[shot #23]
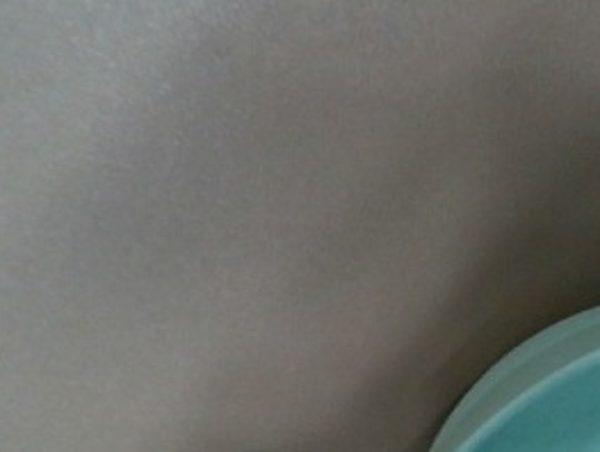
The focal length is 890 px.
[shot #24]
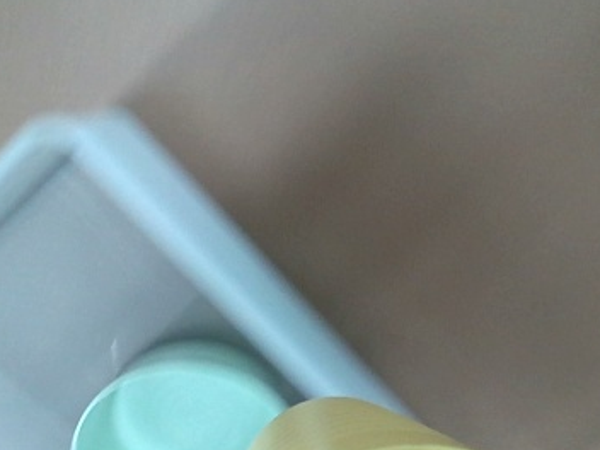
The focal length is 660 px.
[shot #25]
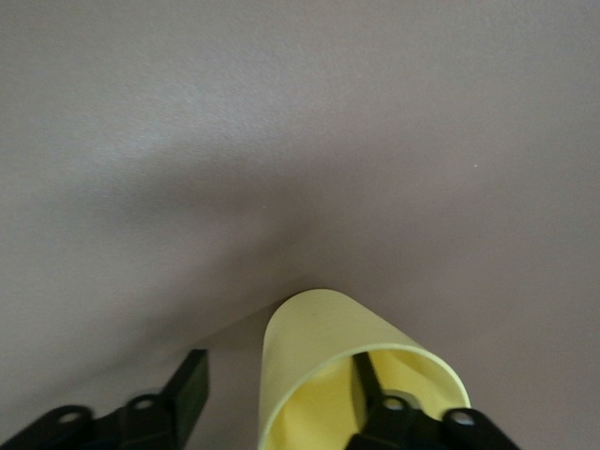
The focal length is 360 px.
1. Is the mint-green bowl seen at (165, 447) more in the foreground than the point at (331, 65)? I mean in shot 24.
No
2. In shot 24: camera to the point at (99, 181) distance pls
0.330 m
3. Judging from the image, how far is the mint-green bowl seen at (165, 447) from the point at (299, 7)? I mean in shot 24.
0.250 m
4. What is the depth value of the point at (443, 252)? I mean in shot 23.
0.167 m
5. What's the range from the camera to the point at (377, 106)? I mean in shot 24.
0.328 m
